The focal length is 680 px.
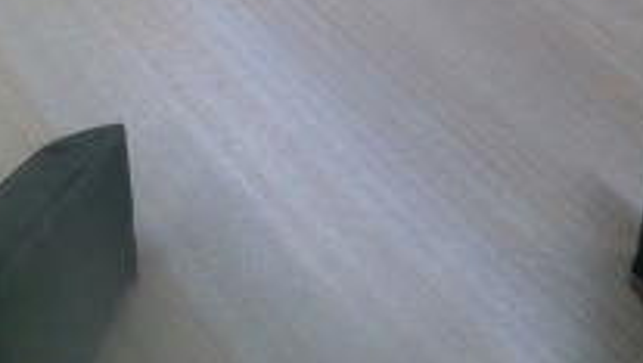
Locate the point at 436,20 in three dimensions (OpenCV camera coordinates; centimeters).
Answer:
(2.1, -3.0, 12.4)

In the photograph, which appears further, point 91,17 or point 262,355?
point 91,17

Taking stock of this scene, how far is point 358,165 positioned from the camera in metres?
0.11

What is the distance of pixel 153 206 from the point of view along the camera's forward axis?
0.11m

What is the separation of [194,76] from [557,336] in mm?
73

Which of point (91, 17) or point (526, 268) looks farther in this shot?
point (91, 17)

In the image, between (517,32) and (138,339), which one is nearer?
(138,339)

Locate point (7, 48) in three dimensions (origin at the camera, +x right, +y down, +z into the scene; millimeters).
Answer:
(-57, -25, 122)

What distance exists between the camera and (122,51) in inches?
4.79

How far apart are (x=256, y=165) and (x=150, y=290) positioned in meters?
0.03

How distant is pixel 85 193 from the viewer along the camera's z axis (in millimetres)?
76

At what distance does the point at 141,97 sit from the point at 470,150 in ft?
0.19

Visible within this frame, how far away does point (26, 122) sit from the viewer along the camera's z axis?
116mm

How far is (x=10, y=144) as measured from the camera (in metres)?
0.11

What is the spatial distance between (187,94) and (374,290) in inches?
1.84

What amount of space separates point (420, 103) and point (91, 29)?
0.06 m

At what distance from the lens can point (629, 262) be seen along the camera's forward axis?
0.10 metres

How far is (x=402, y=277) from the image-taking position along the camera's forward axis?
0.10 meters

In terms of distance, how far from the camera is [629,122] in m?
0.11

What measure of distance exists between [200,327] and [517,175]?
5.5cm

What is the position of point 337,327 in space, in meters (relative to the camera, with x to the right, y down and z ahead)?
(0.002, 0.021, 0.101)
